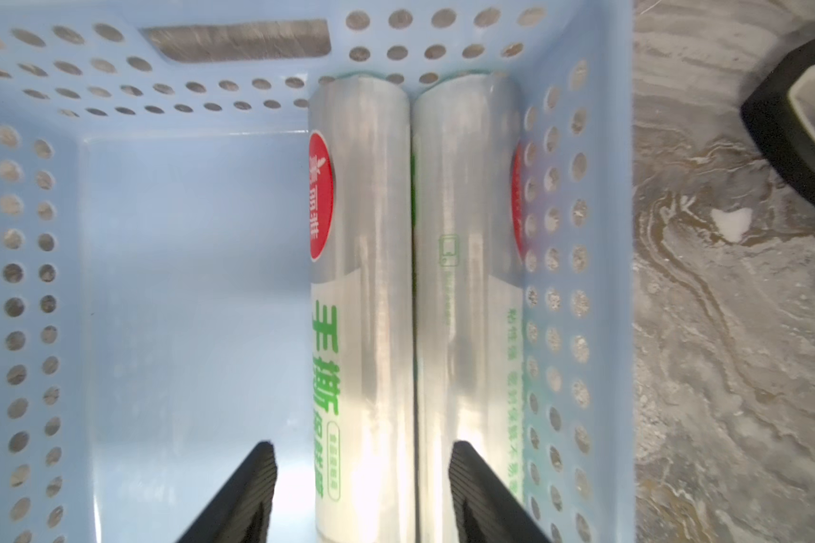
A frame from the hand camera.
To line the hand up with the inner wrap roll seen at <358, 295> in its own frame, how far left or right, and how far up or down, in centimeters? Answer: Move 0.6 cm to the left and 2.1 cm up.
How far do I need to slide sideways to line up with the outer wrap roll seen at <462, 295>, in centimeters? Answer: Approximately 3.8 cm to the right.
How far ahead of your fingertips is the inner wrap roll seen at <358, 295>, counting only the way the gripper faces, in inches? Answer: It's 2.2 in.
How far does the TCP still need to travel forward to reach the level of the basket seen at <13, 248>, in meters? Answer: Roughly 0.077 m.
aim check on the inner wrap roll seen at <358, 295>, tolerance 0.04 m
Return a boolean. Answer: true
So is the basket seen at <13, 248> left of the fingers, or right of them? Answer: Pretty sure it's left.
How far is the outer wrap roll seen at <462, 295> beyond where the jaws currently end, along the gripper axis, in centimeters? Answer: 5.5 cm.
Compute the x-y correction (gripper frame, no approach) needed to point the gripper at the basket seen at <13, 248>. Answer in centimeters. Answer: Aligning the claw with the basket seen at <13, 248> in gripper coordinates takes 16.8 cm to the left and 3.3 cm up.
